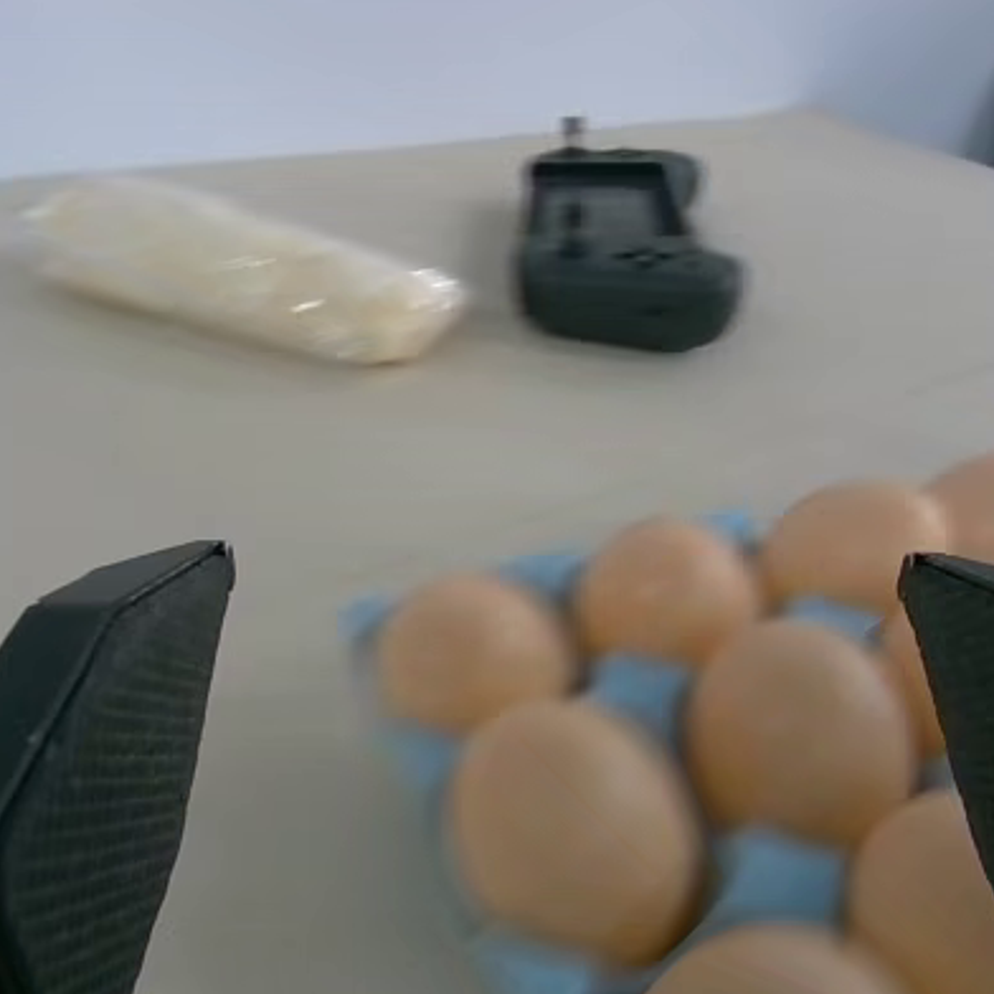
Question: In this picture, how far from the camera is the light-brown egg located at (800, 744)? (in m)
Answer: 0.167 meters

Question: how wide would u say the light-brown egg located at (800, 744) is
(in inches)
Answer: 1.5 inches

